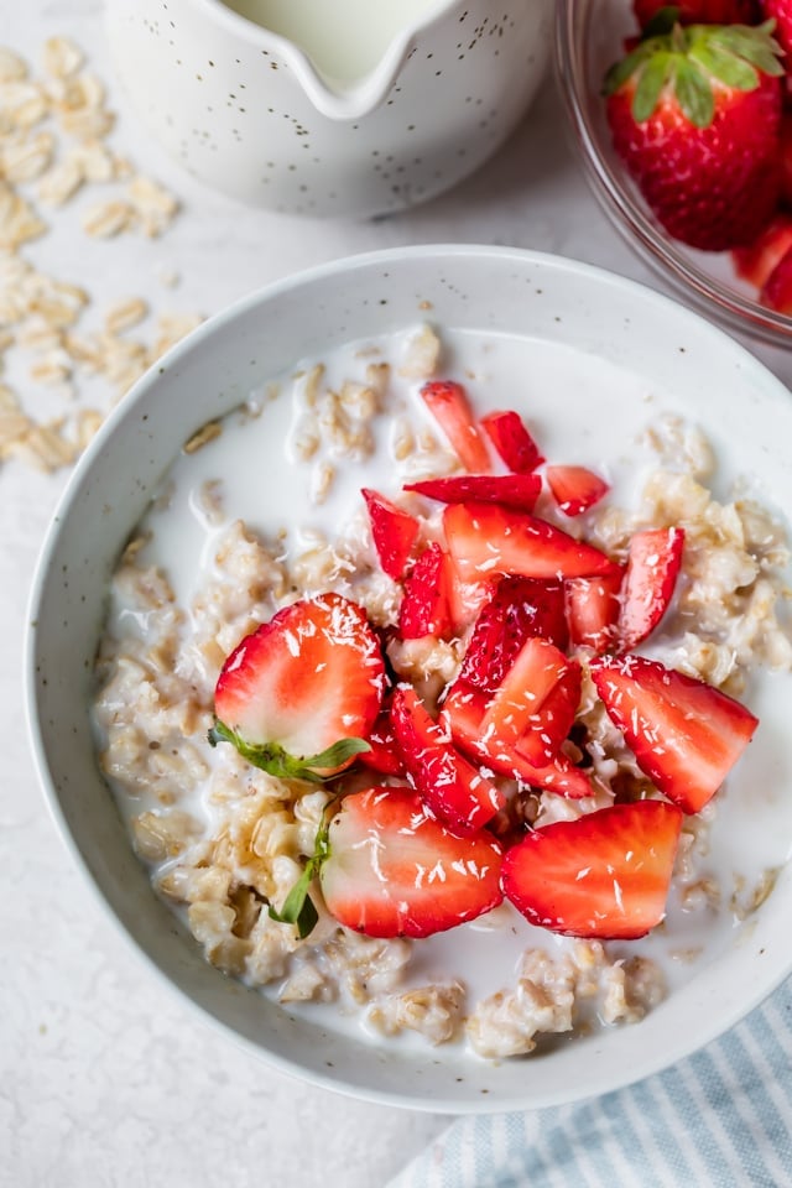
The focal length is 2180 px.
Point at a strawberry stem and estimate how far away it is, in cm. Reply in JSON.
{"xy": [287, 761], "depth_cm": 41.4}
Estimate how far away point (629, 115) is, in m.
0.449
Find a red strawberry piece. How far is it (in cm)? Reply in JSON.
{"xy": [702, 129], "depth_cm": 43.9}
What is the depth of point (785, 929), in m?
0.425
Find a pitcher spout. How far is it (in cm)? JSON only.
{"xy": [353, 89], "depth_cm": 40.2}
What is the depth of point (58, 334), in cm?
47.3
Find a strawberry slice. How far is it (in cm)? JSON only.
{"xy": [301, 688], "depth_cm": 41.7}
